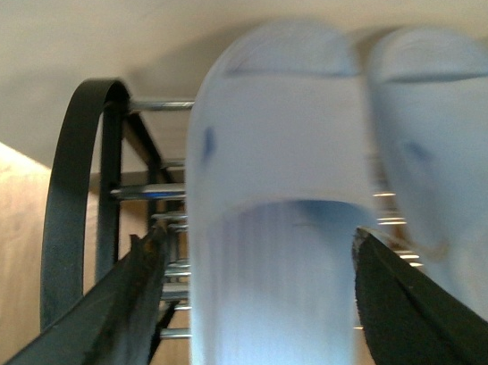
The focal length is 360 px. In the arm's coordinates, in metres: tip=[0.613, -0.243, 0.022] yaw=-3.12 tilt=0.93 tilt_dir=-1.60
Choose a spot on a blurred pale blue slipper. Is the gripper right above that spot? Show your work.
Blurred pale blue slipper: at (273, 211)
Going straight down, the gripper lands at: (222, 272)
Error right in the image ≈ 0.027 m
Error up in the image ≈ 0.031 m
Image right, in the arm's axes = (cos(yaw), sin(yaw)) = (cos(-3.12), sin(-3.12)) = (-1.000, -0.022)
Image up, in the arm's axes = (-sin(yaw), cos(yaw)) = (0.022, -1.000)
Move = error right × image right + error up × image up = 0.027 × (-1.000, -0.022) + 0.031 × (0.022, -1.000) = (-0.026, -0.032) m
Goal = tip + move = (0.613, -0.243) + (-0.026, -0.032) = (0.587, -0.275) m
Distance to move = √((-0.026)² + (-0.032)²) = 0.041 m
Lined up (within 0.02 m)? 0.041 ≥ 0.02, so no
